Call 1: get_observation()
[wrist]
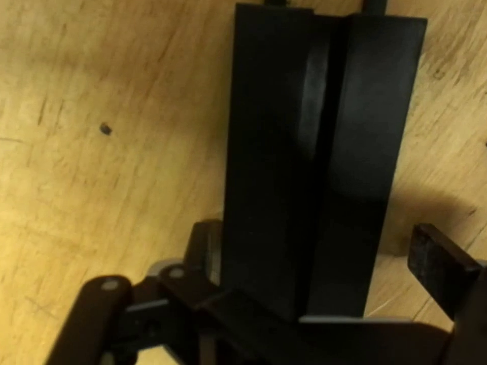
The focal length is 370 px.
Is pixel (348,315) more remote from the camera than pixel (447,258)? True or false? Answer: True.
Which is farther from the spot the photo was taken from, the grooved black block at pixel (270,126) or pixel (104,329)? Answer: The grooved black block at pixel (270,126).
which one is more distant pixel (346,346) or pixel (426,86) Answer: Pixel (426,86).
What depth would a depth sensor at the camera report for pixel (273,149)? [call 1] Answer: 139 millimeters.
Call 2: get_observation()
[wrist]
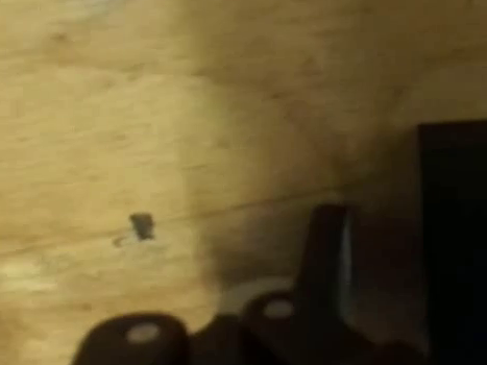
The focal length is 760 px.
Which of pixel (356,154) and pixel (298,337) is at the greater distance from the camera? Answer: Pixel (356,154).
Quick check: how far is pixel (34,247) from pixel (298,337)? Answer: 77 millimeters.
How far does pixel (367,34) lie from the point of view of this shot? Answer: 140 millimeters.
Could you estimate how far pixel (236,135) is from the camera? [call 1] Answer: 137 millimeters.
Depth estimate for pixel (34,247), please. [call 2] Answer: 169 millimeters.
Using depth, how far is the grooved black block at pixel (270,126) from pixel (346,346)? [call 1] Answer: 80 millimeters.
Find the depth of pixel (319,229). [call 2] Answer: 145 millimeters.
